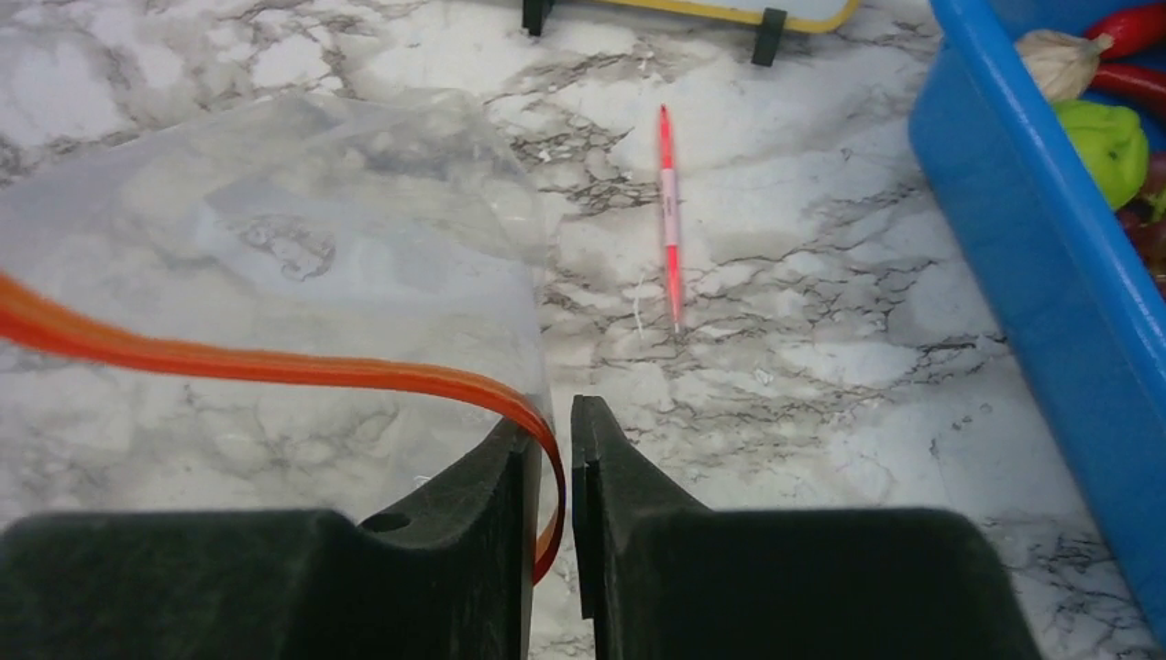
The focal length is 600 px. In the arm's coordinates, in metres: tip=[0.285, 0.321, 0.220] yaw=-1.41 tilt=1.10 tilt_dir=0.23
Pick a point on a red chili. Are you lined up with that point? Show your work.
Red chili: at (1128, 81)
Going straight down, the gripper lands at: (621, 440)
Offset right in the image: about 0.284 m
Offset up in the image: about 0.189 m
Image right, in the arm's axes = (cos(yaw), sin(yaw)) = (cos(-1.41), sin(-1.41)) = (0.160, -0.987)
Image up, in the arm's axes = (-sin(yaw), cos(yaw)) = (0.987, 0.160)
Move = offset right * image right + offset up * image up = 0.284 * (0.160, -0.987) + 0.189 * (0.987, 0.160) = (0.232, -0.250) m
Target = tip + move = (0.285, 0.321) + (0.232, -0.250) = (0.517, 0.071) m
Distance to move = sqrt(0.232^2 + (-0.250)^2) = 0.341 m
Lined up (within 0.02 m)? 0.341 >= 0.02, so no
